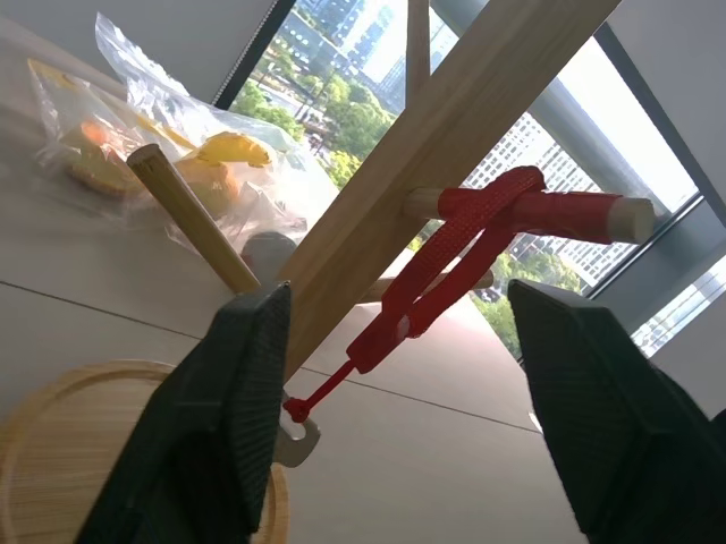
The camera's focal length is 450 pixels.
Which is closest to the camera between the spot at column 386, row 351 and the spot at column 225, row 91?
Should be the spot at column 386, row 351.
Given the spot at column 53, row 415 and the spot at column 601, row 346, return the one closer to the camera.
I'd say the spot at column 601, row 346.
Determine whether the spot at column 85, row 273 is located at a distance greater than 20 in from the camera. (yes/no)
No
What's the camera depth reading for the spot at column 264, row 126?
Depth: 19.6 in.
How far does the camera sit from the spot at column 183, row 221?
The depth is 5.7 in.
Determine the distance from the spot at column 601, row 346 to the spot at column 85, row 273.
11.2 in
What's the distance between the spot at column 225, row 91 and the spot at column 386, row 351?
~28.8 in
